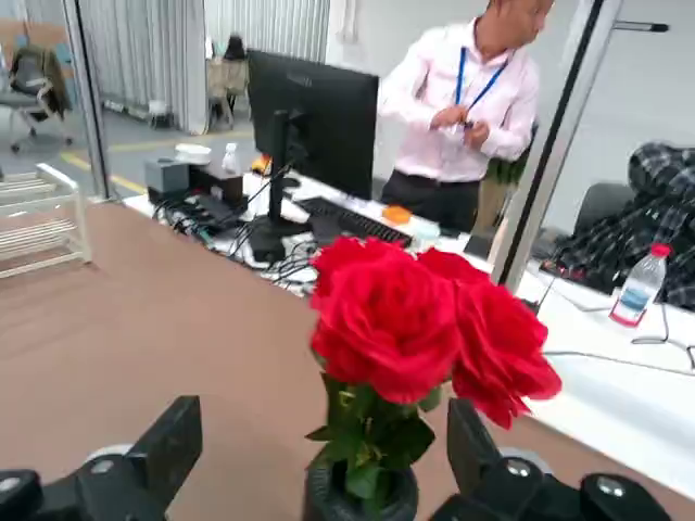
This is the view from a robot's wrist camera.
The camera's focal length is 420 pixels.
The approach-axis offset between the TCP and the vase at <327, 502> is 17.4 cm.
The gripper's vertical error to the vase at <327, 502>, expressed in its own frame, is 17.0 cm down.
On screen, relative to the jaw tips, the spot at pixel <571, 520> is lower.
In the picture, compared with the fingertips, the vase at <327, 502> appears lower.
